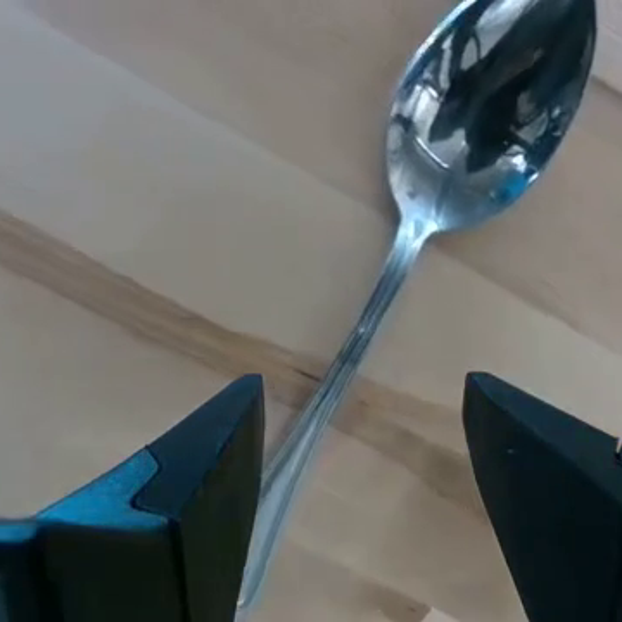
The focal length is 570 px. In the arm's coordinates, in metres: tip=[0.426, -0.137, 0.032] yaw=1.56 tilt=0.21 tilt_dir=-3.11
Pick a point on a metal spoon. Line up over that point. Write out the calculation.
Metal spoon: at (491, 87)
Spot straight below the gripper: (366, 356)
Gap right in the image ≈ 0.025 m
Gap up in the image ≈ 0.063 m
Image right, in the arm's axes = (cos(yaw), sin(yaw)) = (cos(1.56), sin(1.56)) = (0.011, 1.000)
Image up, in the arm's axes = (-sin(yaw), cos(yaw)) = (-1.000, 0.011)
Move = gap right * image right + gap up * image up = 0.025 * (0.011, 1.000) + 0.063 * (-1.000, 0.011) = (-0.063, 0.026) m
Target = tip + move = (0.426, -0.137) + (-0.063, 0.026) = (0.363, -0.111) m
Distance to move = sqrt((-0.063)^2 + 0.026^2) = 0.068 m
Lined up already (within 0.02 m)? 0.068 >= 0.02, so no
